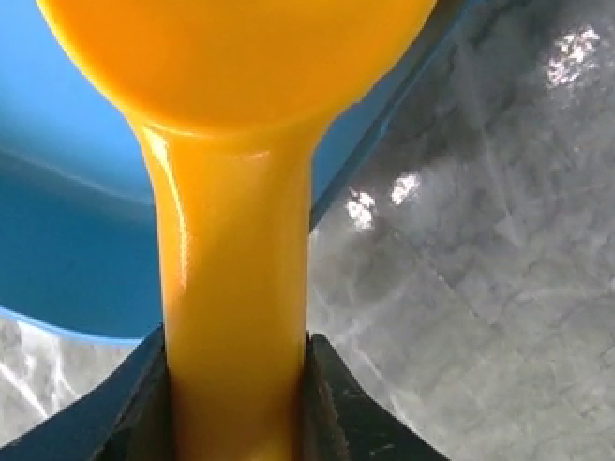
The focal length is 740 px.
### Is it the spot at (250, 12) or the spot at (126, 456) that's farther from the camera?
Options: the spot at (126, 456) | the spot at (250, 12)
the spot at (250, 12)

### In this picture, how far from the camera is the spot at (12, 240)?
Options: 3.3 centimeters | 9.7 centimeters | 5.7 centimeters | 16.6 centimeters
16.6 centimeters

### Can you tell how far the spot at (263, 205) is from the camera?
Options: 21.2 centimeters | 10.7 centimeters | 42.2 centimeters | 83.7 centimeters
10.7 centimeters

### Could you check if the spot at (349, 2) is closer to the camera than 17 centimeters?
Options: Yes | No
Yes

